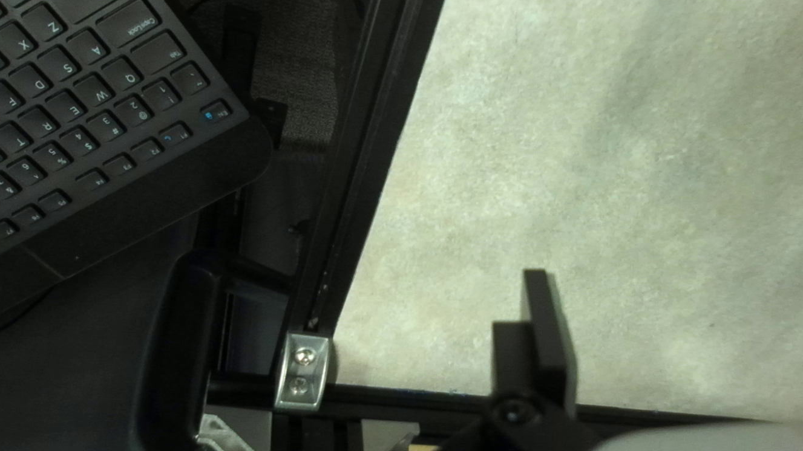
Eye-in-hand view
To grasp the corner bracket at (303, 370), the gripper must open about 20 millimetres.
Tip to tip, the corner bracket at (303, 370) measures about 34 millimetres.
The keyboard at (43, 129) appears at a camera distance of 360 millimetres.
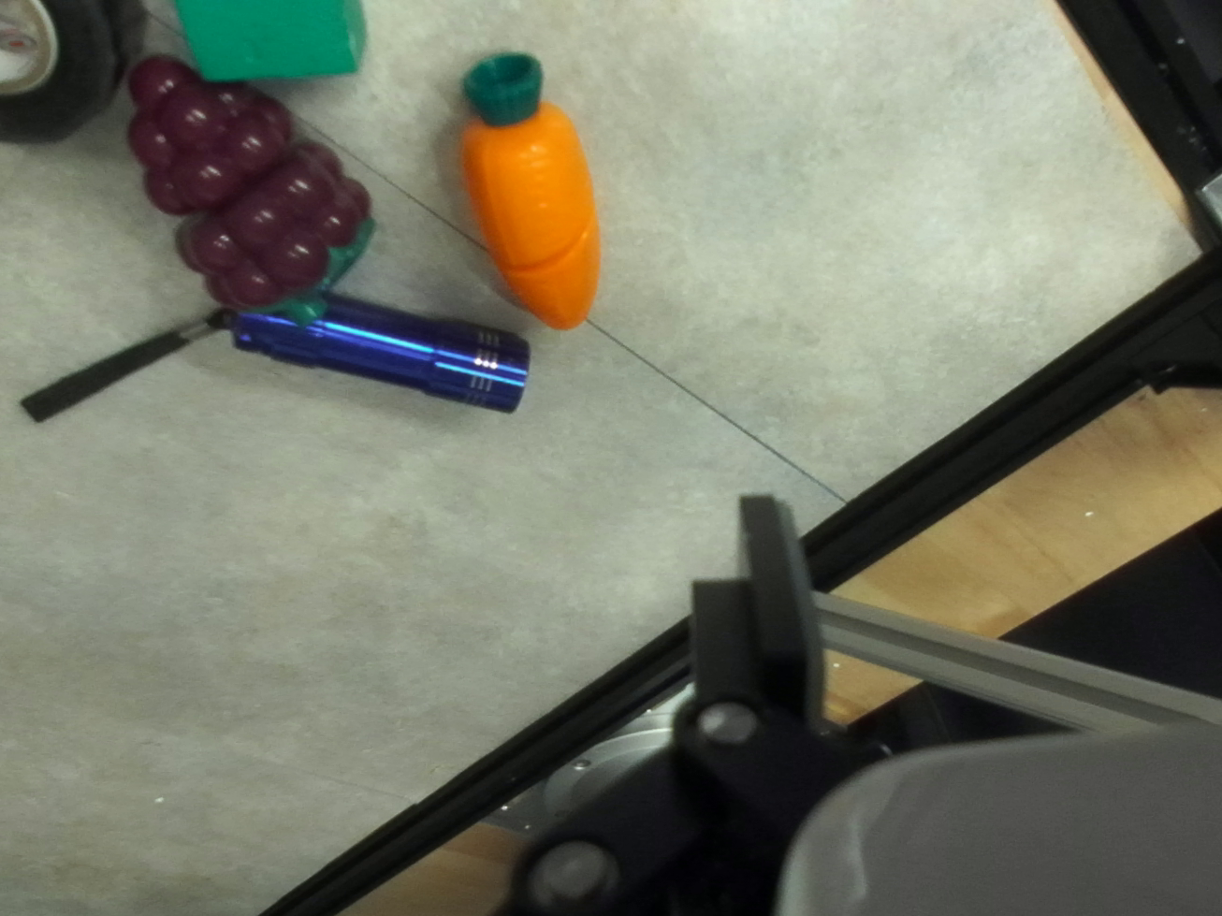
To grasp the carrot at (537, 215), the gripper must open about 34 millimetres.
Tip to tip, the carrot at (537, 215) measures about 79 millimetres.
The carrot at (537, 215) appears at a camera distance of 273 millimetres.
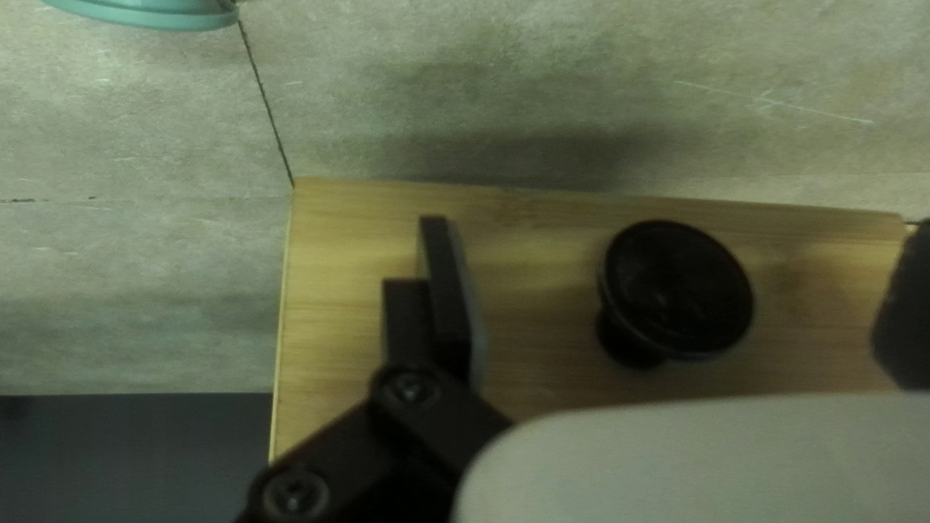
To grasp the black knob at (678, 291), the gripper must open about 31 millimetres.
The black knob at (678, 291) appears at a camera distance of 157 millimetres.
